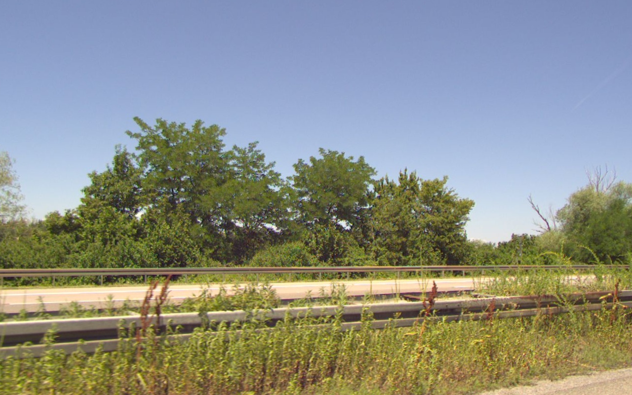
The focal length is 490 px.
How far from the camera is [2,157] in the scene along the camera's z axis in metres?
26.4

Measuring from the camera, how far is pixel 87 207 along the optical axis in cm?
2621

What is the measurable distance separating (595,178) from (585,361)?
62930mm

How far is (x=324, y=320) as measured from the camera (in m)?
5.28

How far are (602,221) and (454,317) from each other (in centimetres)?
4739

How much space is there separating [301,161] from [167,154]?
38.9 feet

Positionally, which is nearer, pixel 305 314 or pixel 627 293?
pixel 305 314

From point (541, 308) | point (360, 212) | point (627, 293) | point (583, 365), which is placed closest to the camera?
point (583, 365)

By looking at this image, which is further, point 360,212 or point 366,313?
point 360,212

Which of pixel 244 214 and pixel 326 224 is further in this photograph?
pixel 326 224

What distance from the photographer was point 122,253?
928 inches

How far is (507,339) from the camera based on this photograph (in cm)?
631

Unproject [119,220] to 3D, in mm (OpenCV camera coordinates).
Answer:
(-10477, 1139, 25027)

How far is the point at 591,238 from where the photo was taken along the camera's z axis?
47.9 m

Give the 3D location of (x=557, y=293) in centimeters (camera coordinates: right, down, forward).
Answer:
(366, 141, 770)

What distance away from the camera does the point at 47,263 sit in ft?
71.6

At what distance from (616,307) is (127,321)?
8.80 metres

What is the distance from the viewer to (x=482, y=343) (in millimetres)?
5820

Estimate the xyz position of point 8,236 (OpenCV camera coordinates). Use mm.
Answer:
(-15220, 1829, 22717)

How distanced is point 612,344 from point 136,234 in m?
25.8

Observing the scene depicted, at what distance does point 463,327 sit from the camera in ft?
21.8

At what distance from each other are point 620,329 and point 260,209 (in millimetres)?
28934

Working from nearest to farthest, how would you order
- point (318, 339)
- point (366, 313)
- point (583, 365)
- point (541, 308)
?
point (318, 339) < point (366, 313) < point (583, 365) < point (541, 308)
